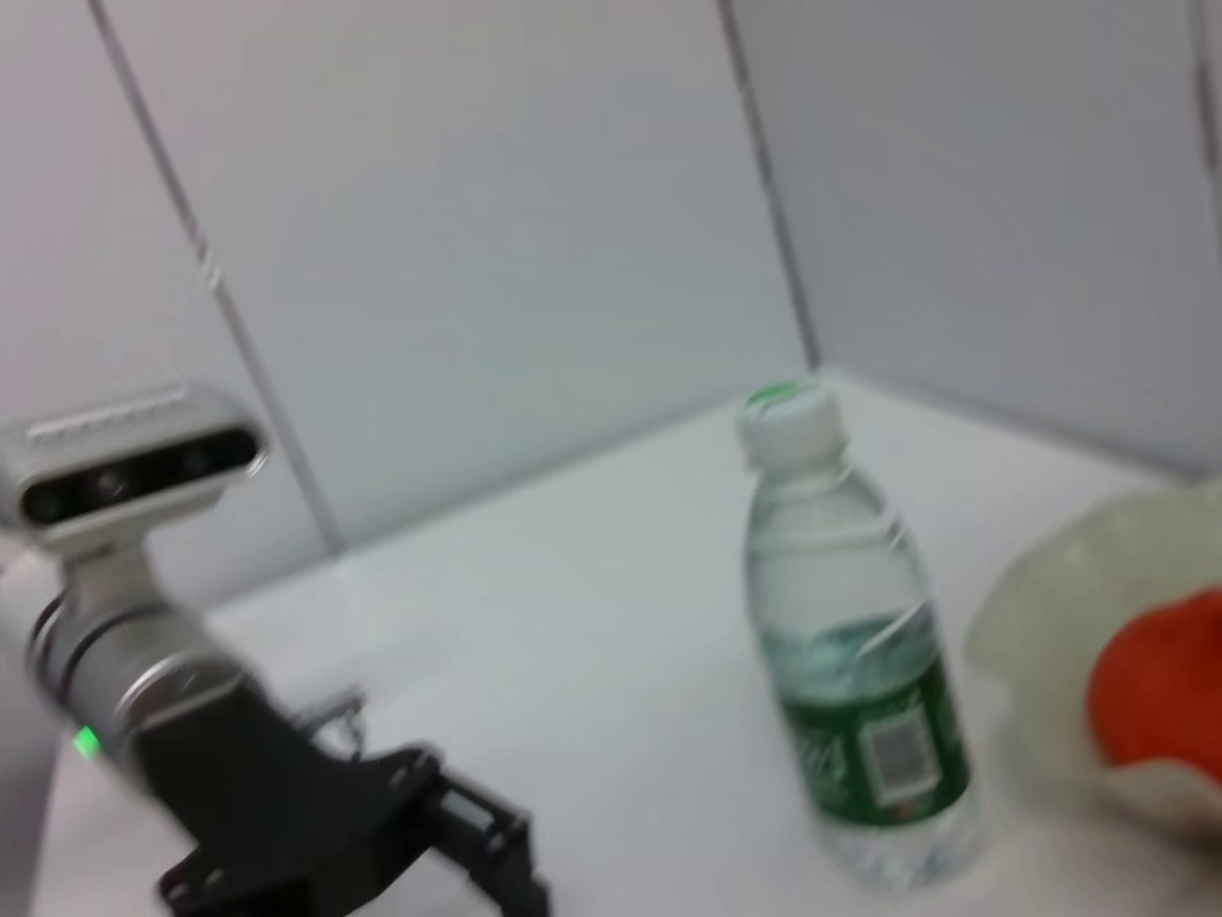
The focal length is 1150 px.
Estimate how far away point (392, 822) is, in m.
0.341
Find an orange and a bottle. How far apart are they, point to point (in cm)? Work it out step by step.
Orange: pixel (1158, 700), depth ≈ 36.9 cm
Bottle: pixel (852, 688), depth ≈ 36.4 cm
Difference across the image ≈ 9.7 cm
Depth difference = 36.9 - 36.4 = 0.5 cm
Straight-line distance = √(difference across the image² + depth difference²) = √(9.7² + 0.5²) = 9.7 cm
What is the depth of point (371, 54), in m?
0.765
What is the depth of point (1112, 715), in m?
0.380
